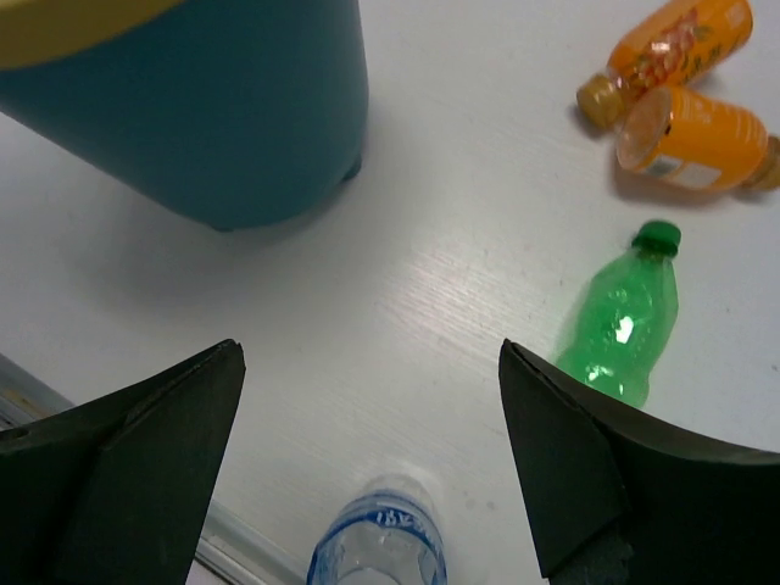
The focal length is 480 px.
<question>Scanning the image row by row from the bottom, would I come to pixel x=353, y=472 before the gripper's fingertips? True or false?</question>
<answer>True.</answer>
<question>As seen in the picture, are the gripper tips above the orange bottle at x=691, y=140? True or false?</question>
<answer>False.</answer>
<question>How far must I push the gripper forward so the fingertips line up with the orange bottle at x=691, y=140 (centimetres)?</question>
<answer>21.0 cm.</answer>
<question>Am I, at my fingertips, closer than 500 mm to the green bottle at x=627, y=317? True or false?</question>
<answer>True.</answer>
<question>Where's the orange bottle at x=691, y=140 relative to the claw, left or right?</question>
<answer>Looks like right.</answer>
